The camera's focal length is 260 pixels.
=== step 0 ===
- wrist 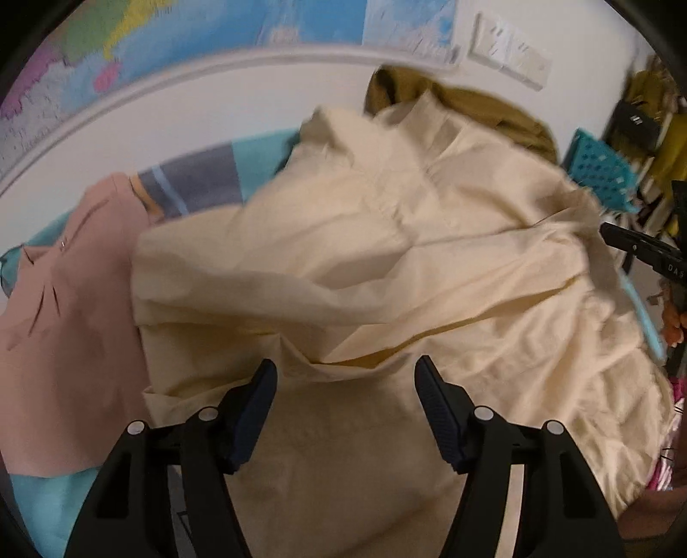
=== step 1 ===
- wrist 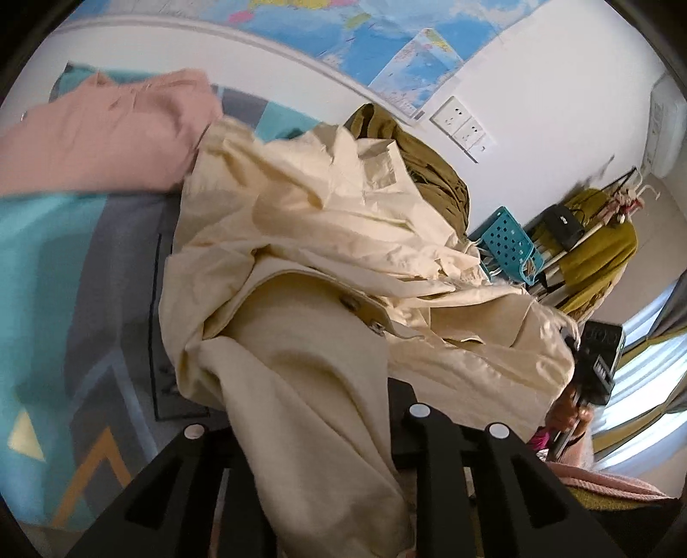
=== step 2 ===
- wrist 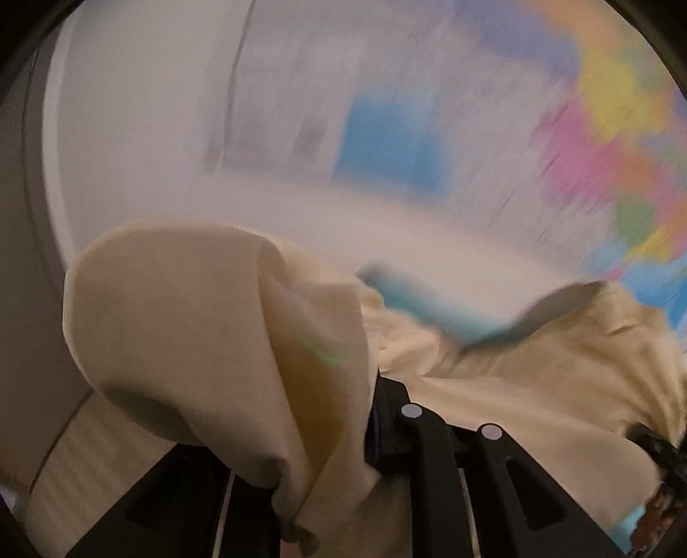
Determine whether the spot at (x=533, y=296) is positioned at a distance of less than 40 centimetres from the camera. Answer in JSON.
{"answer": true}
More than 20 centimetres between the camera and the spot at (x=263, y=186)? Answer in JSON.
{"answer": true}
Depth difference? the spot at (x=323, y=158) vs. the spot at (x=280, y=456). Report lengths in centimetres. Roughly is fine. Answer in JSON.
{"answer_cm": 17}
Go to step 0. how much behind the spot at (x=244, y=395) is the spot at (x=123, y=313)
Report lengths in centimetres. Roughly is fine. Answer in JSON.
{"answer_cm": 3}
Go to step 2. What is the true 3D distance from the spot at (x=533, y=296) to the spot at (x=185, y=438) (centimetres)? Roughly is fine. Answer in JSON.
{"answer_cm": 31}
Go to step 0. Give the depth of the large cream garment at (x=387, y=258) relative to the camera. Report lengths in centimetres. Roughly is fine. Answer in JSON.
{"answer_cm": 19}
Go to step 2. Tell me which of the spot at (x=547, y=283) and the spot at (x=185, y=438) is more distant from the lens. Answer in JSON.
{"answer": "spot at (x=547, y=283)"}
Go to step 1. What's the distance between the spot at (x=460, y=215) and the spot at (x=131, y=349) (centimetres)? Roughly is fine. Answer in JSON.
{"answer_cm": 64}
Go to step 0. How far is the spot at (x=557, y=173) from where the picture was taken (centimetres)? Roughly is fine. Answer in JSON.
{"answer_cm": 22}
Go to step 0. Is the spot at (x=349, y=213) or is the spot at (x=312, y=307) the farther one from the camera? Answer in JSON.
{"answer": "spot at (x=349, y=213)"}
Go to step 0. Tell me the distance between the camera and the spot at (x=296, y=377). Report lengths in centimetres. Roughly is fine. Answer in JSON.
{"answer_cm": 13}
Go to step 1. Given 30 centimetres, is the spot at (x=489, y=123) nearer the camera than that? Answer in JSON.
{"answer": false}
